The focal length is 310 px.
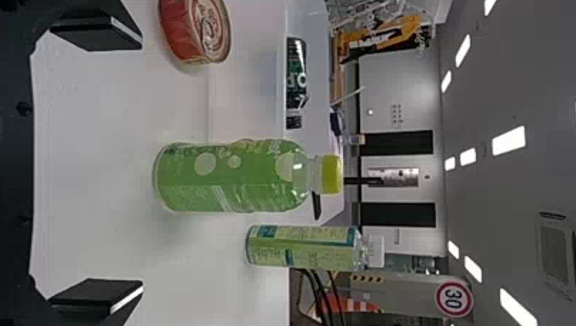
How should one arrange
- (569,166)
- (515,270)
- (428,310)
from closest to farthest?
(569,166) → (515,270) → (428,310)

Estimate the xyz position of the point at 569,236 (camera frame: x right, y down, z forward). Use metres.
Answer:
(2.828, 0.740, 3.042)

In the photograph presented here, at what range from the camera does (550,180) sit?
11.163ft

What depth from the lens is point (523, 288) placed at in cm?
413.6

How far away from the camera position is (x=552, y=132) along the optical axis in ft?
11.069

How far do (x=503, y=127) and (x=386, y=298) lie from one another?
4.904 meters

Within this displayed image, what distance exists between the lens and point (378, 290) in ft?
25.158

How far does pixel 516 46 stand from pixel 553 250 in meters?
2.798

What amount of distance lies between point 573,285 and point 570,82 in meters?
2.013

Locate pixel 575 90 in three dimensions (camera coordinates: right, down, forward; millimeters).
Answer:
(2803, -705, 2955)

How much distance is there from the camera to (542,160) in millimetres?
3596

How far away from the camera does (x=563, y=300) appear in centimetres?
318.3

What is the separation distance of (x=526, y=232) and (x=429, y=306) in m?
4.215

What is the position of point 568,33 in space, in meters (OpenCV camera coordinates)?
(2.838, -1.312, 3.076)

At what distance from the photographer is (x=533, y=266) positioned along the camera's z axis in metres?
3.844

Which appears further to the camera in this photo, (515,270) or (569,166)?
(515,270)

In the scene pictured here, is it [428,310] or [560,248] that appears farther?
[428,310]

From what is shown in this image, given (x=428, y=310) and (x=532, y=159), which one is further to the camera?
(x=428, y=310)

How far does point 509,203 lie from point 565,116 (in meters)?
1.908

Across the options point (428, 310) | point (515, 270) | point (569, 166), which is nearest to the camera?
point (569, 166)

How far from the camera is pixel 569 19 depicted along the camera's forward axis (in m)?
3.057

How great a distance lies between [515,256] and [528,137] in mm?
1761

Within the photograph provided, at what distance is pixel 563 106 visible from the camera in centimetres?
314.0
